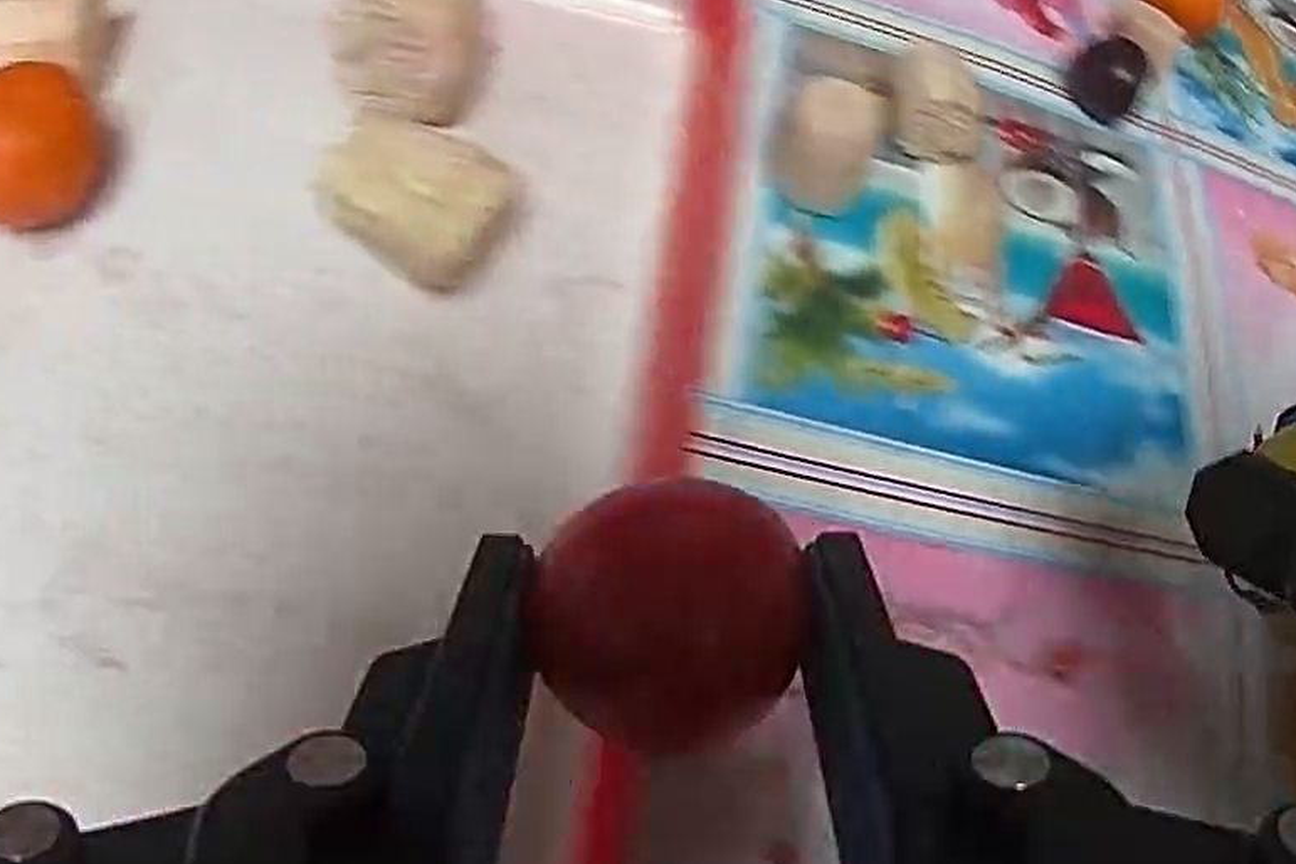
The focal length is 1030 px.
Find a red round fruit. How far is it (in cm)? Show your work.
Location: (673, 592)
Endpoints: (648, 483), (686, 750)
Span in pixels = sqrt((686 - 648)^2 + (750 - 483)^2) = 270 px
Actual span ≈ 2.9 cm
Depth = focal length * actual span / span in pixels = 1030 * 2.9 / 270 = 11.1 cm
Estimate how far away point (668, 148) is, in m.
0.244
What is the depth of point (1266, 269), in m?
0.283
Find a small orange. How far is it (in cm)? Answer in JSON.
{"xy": [27, 152], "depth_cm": 17.4}
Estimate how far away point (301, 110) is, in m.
0.225
